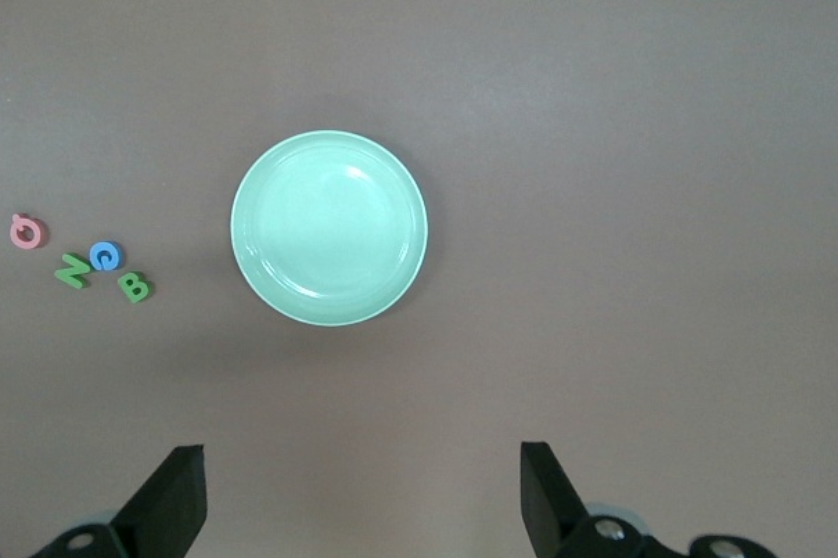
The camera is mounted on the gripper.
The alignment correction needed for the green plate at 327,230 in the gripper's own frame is 6 cm to the left and 4 cm up.
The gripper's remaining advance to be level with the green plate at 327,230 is 41 cm.
